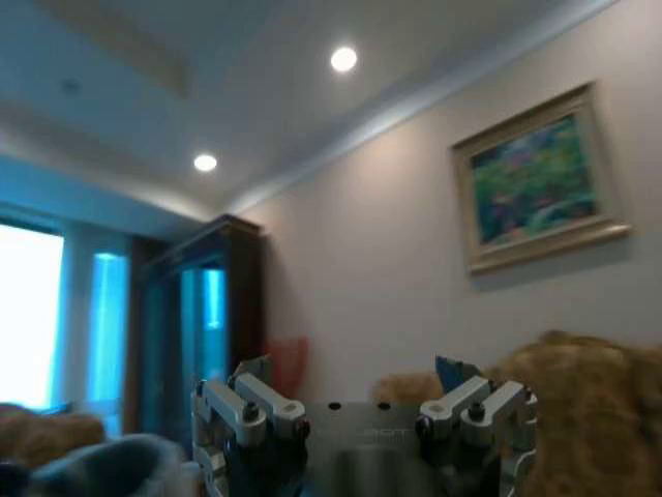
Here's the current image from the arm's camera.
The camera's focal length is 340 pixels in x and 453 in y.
From the camera, how far is the point at (172, 220), in cm? No need to be exact. Number only.
=> 346
Which of the ceiling lights at (345, 59) and the point at (113, 309) is at the greater distance from the camera?
=> point at (113, 309)
Compute the depth of the point at (545, 232) in camera coordinates. In cm, please. No need to be exact. Number only.
=> 189
Is the point at (287, 58) more in the foreground than the point at (262, 309)?
=> Yes
Kindly provide the distance between the point at (113, 309) and the point at (262, 309). In cm, please. No need to be exact. Number only.
=> 188
How far do you reckon the ceiling lights at (345, 59) is from the point at (172, 220), in cm? No need to be exact. Number only.
=> 222
How far back from the lens is the point at (152, 202), in cm? No need to be exact. Number only.
=> 313
How far is the point at (152, 202) to the point at (287, 58), in cm? No need to be exact. Number only.
=> 174
